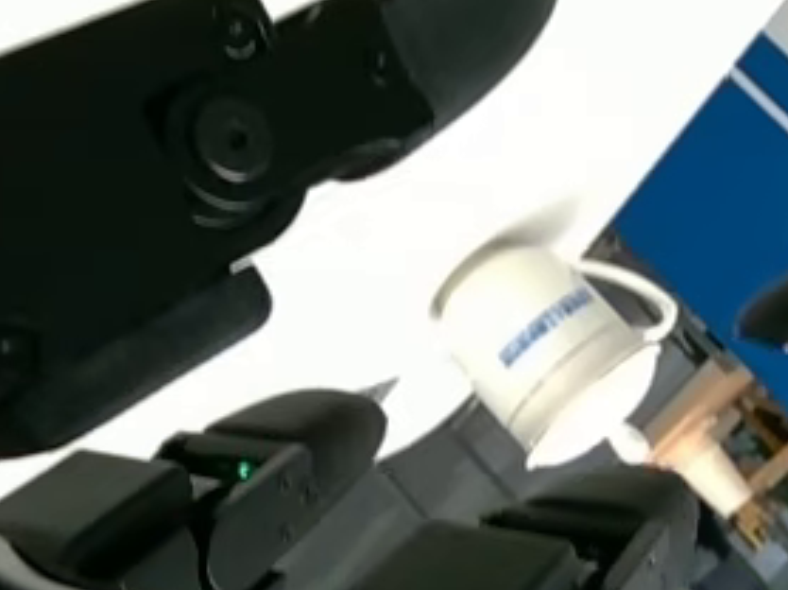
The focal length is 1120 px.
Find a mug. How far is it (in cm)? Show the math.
Location: (554, 361)
Endpoints: (501, 247), (625, 416)
Apparent size = √((625 - 501)² + (416 - 247)²) = 210 px
Real size ≈ 10.7 cm
Depth = focal length × real size / apparent size = 1120 × 10.7 / 210 = 57.1 cm
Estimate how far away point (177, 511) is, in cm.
12.2
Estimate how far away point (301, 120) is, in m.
0.088
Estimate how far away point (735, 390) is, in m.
1.217
